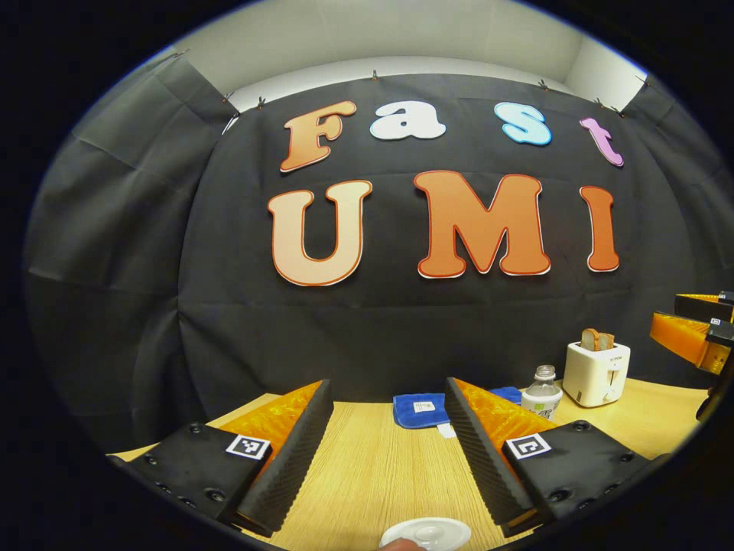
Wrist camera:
Along the camera's viewing axis, the blue cloth near (x=420, y=408) is 523 mm out.
Seen from the camera, the spot at (x=542, y=249) lies at a depth of 518 mm.
Ranking the spot at (x=289, y=423) and the spot at (x=268, y=112) by depth, the farther comes out as the spot at (x=268, y=112).
The estimated depth of the spot at (x=266, y=332) from the camera is 669 mm.
